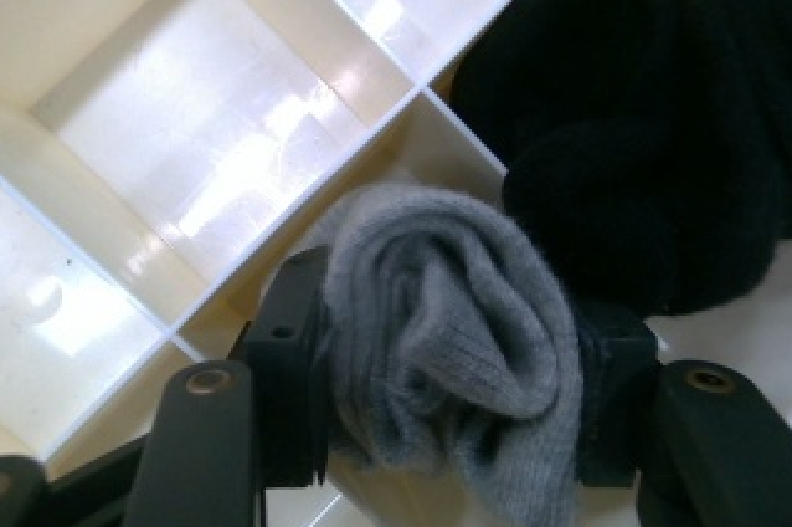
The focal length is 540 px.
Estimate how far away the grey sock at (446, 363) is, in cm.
6.8
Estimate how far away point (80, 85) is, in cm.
12.5
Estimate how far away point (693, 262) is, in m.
0.07
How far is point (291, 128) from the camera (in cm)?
13.3
